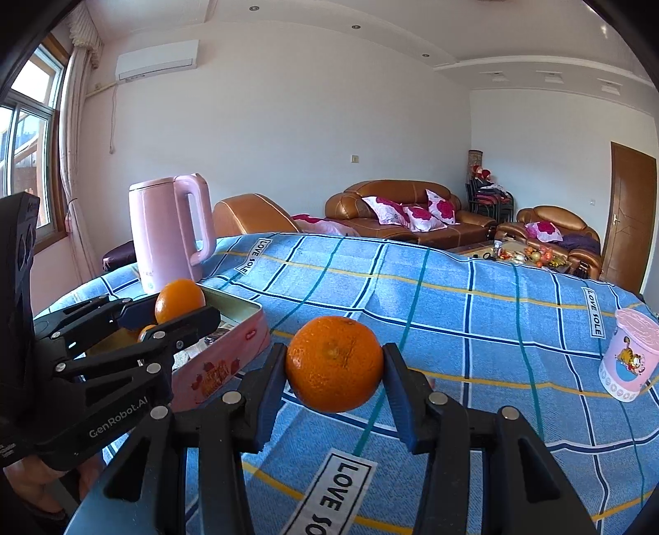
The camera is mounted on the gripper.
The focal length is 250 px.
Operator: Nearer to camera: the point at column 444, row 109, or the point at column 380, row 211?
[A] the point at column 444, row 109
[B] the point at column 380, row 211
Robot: B
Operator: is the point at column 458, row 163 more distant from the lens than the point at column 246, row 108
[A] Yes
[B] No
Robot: A
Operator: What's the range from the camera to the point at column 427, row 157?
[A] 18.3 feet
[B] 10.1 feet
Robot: B
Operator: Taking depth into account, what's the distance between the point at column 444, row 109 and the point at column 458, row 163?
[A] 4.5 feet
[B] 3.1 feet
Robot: B
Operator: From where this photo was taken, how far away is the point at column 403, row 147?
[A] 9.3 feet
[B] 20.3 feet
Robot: A
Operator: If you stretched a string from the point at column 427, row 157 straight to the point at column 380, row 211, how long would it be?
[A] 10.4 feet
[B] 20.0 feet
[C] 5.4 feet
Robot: C
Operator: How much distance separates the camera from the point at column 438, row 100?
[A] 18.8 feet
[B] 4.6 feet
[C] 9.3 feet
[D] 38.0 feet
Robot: C
